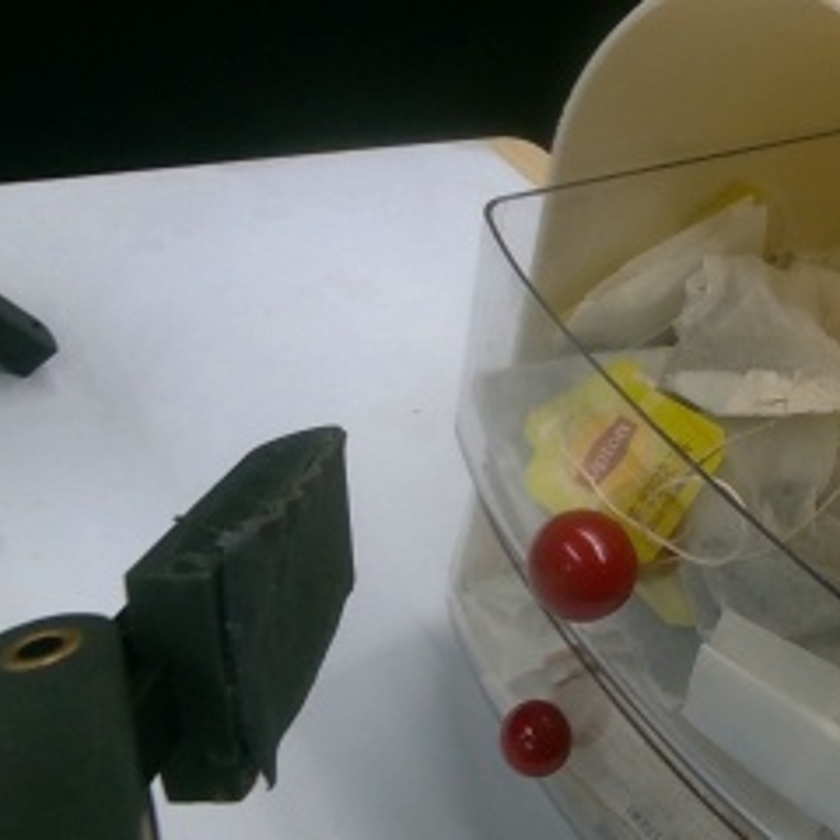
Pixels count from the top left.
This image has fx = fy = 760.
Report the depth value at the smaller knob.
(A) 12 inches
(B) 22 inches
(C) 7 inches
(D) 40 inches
(C)
